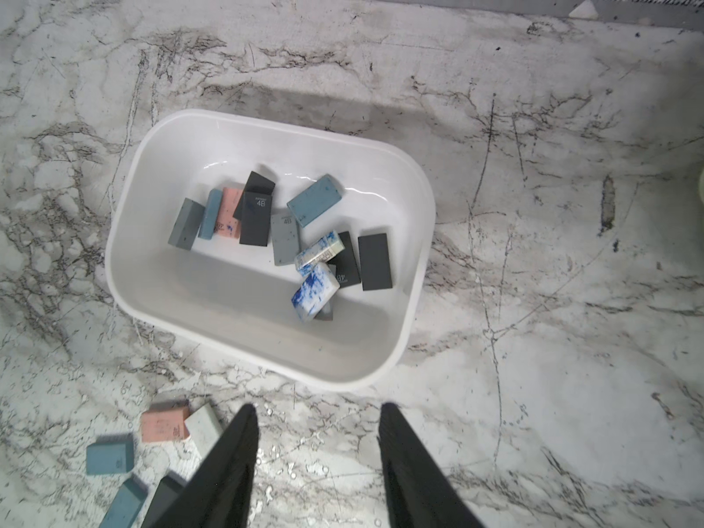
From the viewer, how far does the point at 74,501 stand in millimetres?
267

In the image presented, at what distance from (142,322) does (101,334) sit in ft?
0.161

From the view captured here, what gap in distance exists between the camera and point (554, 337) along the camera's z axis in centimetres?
25.4

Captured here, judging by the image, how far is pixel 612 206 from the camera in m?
0.261

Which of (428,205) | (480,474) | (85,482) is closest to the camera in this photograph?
(428,205)

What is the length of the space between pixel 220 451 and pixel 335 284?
169 mm

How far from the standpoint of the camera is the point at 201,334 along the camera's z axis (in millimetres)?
209

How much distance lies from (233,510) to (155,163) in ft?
0.860

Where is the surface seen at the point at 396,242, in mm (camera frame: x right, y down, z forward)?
(37, -18, 265)

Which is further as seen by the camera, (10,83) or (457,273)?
(10,83)

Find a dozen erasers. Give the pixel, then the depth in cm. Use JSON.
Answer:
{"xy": [286, 241], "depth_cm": 26.6}

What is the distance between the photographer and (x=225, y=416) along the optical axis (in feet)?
0.875

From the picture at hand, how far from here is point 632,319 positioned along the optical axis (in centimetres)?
25.2

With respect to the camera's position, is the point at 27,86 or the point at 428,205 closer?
the point at 428,205

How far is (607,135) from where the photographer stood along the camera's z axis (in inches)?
10.53

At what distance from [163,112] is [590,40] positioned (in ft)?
1.374

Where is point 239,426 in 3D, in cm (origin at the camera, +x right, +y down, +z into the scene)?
(-3.2, 4.2, 8.0)

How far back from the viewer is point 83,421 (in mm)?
275
